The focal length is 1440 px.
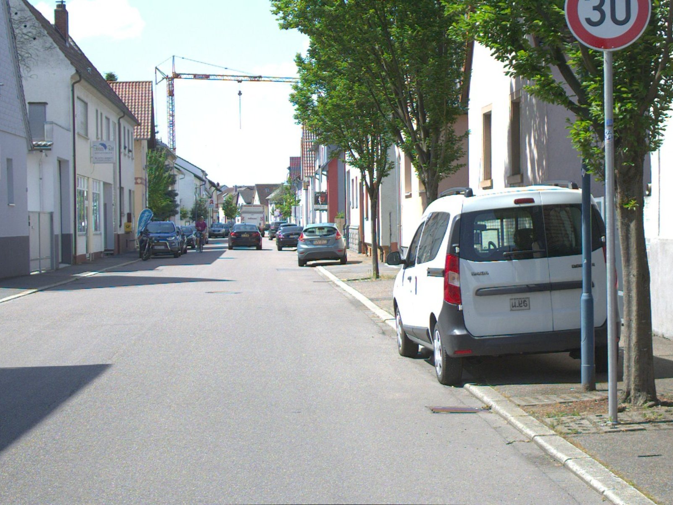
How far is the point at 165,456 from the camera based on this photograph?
30.6 ft

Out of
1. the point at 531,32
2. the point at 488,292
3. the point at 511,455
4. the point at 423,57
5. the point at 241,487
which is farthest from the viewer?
the point at 423,57

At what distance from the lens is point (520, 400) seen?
39.3 feet

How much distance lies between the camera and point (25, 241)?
1571 inches

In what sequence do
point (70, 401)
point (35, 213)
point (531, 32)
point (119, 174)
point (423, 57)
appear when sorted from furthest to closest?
point (119, 174) > point (35, 213) > point (423, 57) > point (70, 401) > point (531, 32)

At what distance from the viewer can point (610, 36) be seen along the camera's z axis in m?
10.1

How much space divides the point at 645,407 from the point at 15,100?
3068 centimetres

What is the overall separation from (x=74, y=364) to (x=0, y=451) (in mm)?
5681

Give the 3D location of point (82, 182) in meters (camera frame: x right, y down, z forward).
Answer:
(-9.07, -2.49, 51.51)

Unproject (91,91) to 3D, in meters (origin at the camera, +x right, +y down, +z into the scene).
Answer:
(-9.23, -6.03, 54.21)

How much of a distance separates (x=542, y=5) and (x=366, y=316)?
12050 mm

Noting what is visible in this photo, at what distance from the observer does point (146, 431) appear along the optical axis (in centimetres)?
1063

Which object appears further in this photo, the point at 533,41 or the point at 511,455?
the point at 533,41

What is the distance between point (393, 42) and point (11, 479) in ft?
49.6

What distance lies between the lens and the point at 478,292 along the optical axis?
1300 centimetres

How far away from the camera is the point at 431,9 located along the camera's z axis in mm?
21995

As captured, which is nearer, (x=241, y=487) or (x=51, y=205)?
(x=241, y=487)

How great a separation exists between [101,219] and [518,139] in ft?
111

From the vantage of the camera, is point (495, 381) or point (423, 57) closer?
point (495, 381)

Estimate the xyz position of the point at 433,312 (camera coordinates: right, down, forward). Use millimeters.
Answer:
(954, 590, 14264)

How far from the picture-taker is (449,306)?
13279mm

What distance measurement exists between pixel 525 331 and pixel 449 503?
5.21 meters

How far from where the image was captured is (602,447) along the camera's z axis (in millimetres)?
9448
